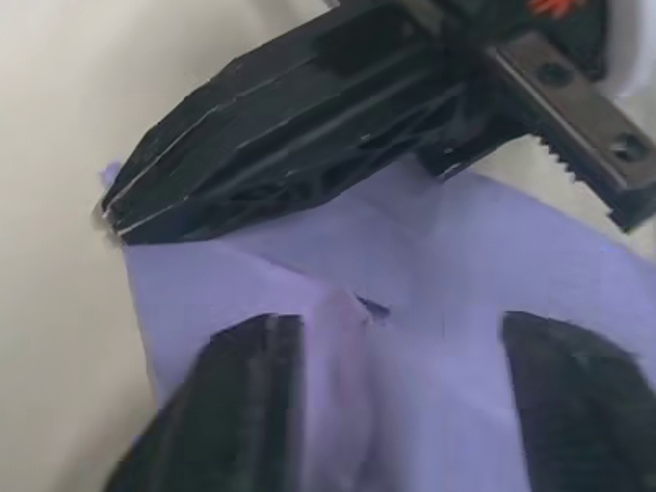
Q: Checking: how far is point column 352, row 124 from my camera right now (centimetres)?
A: about 12.3 centimetres
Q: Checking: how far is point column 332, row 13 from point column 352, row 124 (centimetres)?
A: about 2.6 centimetres
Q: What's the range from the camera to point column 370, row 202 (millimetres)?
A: about 156 millimetres
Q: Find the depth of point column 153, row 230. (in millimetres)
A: about 122 millimetres
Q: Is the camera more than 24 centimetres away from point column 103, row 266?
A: no
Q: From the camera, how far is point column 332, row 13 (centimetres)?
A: about 13.3 centimetres
